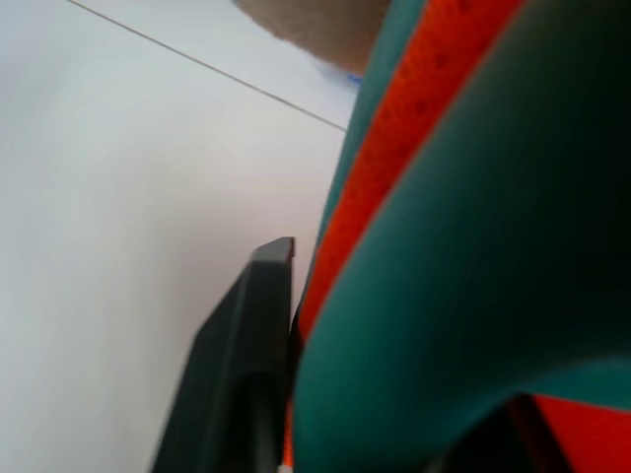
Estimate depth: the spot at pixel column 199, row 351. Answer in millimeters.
64mm

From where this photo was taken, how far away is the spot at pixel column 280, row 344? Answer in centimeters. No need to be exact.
6cm

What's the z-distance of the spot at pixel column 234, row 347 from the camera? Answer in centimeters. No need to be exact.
6cm

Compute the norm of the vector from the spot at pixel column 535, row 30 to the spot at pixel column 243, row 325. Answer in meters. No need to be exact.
0.06m

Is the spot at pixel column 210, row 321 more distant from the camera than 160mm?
no

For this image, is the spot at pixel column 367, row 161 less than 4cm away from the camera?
no

